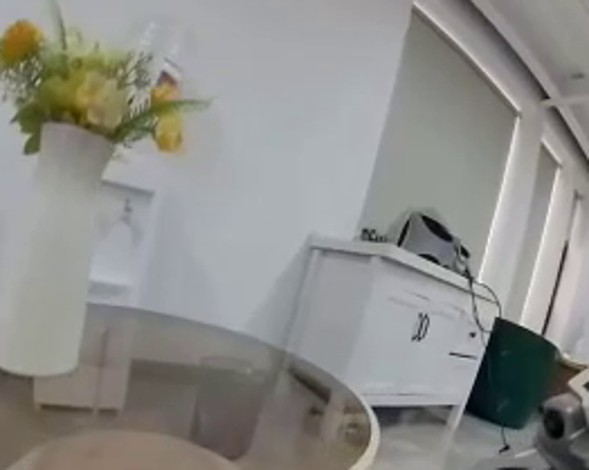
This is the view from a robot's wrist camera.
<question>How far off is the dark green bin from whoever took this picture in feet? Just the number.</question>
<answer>5.8</answer>
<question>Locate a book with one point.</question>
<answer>not visible</answer>
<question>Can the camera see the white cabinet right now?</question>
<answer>yes</answer>
